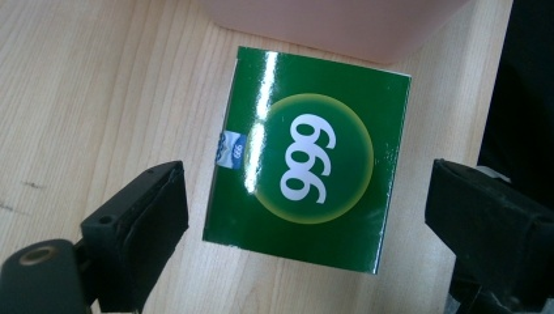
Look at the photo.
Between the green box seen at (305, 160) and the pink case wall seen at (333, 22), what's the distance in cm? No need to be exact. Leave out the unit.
9
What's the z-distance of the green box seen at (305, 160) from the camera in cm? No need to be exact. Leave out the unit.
12
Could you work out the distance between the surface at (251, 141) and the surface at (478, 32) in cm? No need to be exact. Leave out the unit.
19
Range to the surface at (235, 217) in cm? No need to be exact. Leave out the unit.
12
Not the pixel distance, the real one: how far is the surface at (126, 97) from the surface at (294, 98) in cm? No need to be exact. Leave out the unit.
15
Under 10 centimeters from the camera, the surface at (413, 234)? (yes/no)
no
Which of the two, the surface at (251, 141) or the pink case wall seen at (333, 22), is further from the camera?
pink case wall seen at (333, 22)
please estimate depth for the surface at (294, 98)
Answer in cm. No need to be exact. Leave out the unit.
12
